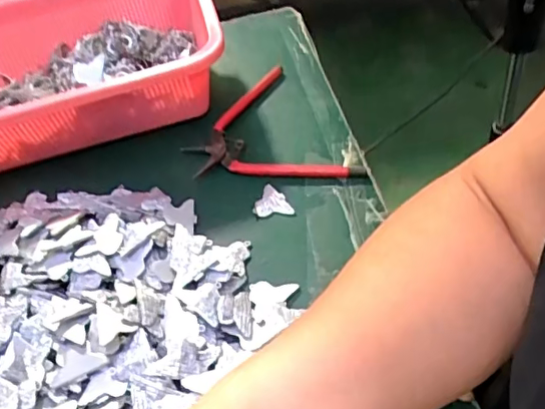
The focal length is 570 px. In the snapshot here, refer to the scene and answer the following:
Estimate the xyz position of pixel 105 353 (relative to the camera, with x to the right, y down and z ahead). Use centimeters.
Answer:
(-9.7, 8.6, 33.0)

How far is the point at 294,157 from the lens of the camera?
460mm

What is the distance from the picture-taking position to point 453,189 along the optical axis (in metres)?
0.312

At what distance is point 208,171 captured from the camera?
45.0cm

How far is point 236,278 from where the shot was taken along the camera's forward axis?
0.377m

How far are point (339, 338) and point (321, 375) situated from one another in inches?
0.80

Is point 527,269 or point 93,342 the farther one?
point 93,342

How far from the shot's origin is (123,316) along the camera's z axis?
340mm

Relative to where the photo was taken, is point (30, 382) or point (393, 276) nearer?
point (393, 276)

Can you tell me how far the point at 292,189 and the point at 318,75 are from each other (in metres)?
0.137

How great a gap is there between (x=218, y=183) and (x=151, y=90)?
91 millimetres

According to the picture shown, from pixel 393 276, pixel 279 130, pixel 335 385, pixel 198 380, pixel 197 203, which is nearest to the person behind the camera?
pixel 335 385

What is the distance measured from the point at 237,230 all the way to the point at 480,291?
0.184m

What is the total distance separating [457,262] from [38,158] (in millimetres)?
358

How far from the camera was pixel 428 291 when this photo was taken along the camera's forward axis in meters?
0.274

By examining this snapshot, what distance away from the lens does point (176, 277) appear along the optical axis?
1.190ft

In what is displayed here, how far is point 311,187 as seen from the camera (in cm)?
42.7

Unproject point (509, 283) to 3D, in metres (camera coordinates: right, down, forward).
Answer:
(0.118, 0.039, 0.282)

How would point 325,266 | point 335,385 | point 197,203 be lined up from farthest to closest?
point 197,203
point 325,266
point 335,385

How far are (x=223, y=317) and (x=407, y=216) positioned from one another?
126 mm

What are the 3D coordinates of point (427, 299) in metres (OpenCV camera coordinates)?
(0.075, 0.046, 0.273)

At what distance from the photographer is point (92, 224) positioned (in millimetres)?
407

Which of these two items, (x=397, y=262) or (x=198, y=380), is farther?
(x=198, y=380)
